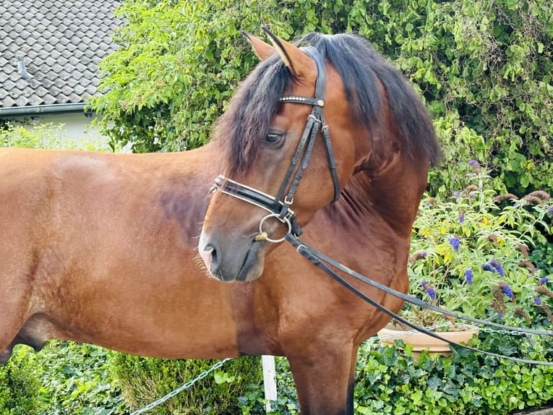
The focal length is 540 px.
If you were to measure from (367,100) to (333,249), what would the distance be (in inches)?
26.1

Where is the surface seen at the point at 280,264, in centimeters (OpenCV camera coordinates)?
(2, 24, 229)

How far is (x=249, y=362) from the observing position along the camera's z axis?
3.63m

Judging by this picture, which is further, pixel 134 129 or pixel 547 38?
pixel 134 129

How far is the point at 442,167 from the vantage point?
5134 millimetres

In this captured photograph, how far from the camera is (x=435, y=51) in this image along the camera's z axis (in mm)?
5435

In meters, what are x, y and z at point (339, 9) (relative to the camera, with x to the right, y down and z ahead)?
(0.61, -1.91, 5.24)

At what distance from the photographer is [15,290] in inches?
86.5

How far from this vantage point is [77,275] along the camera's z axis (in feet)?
7.46

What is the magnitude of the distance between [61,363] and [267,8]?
363cm

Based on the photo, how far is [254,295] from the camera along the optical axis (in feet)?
7.71

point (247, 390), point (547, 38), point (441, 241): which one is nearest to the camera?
point (247, 390)

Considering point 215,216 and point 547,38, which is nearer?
point 215,216

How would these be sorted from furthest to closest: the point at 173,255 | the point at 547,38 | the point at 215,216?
the point at 547,38 > the point at 173,255 > the point at 215,216

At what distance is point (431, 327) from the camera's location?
3.98 meters

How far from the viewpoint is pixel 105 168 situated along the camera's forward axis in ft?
7.90

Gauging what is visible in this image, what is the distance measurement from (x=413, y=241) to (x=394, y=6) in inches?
93.1

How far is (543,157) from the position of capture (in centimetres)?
566

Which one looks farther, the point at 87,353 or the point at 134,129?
the point at 134,129

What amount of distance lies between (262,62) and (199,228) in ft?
2.42

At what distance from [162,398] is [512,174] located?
418 cm

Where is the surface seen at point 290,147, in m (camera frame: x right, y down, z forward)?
(0.05, -0.21, 1.96)

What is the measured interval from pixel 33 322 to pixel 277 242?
118cm
